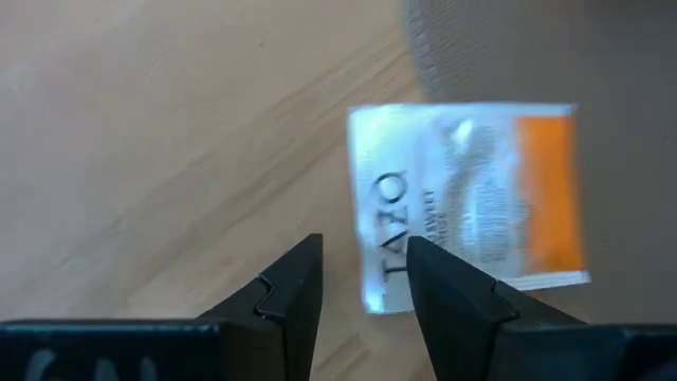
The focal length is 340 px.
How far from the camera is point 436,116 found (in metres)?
0.116

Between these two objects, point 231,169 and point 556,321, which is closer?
point 556,321

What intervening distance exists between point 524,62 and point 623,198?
0.067 meters

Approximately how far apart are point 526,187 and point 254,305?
9.9 centimetres

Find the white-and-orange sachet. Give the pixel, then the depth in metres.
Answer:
(464,196), 0.114 metres

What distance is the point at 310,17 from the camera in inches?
4.34

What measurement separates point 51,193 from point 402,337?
11.6 cm

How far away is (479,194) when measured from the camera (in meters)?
0.115

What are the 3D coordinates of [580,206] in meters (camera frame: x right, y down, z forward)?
(0.091, 0.005, 0.129)

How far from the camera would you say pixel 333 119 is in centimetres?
11.2

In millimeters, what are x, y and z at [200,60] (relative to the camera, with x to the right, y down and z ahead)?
(-43, -41, 104)

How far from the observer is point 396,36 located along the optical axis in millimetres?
116

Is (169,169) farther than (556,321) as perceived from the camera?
Yes

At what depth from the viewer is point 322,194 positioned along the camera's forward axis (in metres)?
0.111

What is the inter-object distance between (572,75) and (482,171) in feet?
0.184

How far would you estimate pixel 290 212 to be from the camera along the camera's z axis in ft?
0.359

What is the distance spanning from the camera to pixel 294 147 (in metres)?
0.110

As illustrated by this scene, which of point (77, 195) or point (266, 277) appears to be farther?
point (77, 195)
